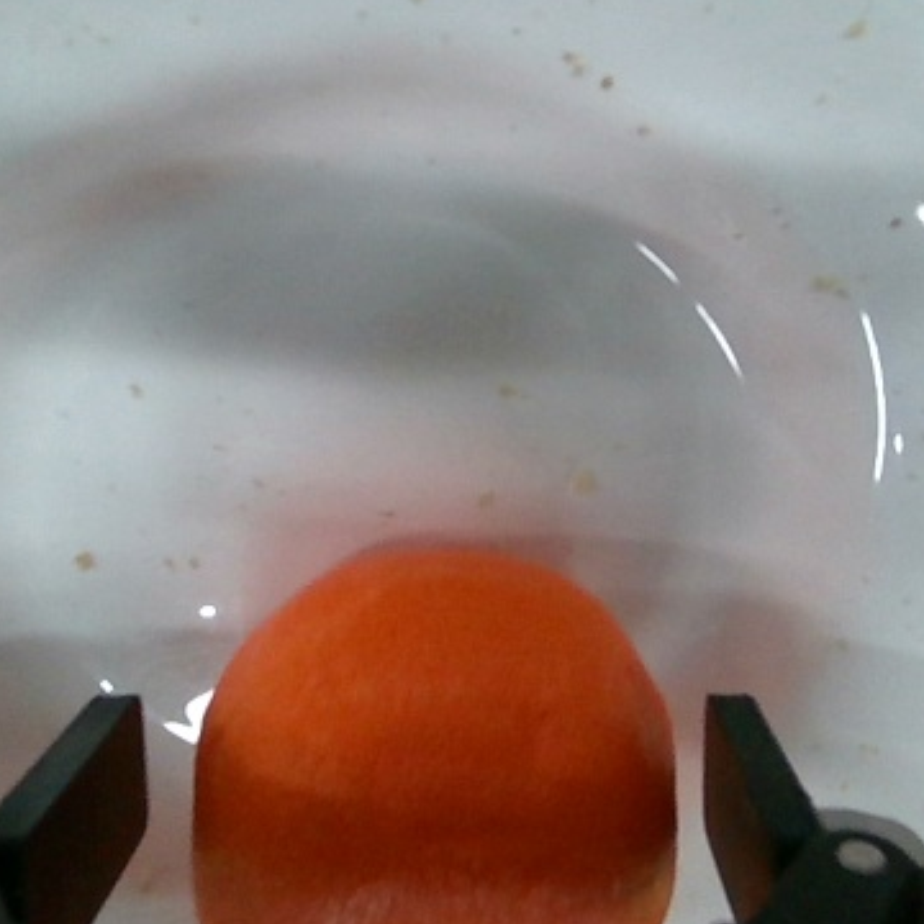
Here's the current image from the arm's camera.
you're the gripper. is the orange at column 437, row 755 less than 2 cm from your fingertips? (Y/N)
N.
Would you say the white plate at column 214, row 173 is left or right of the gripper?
Left.
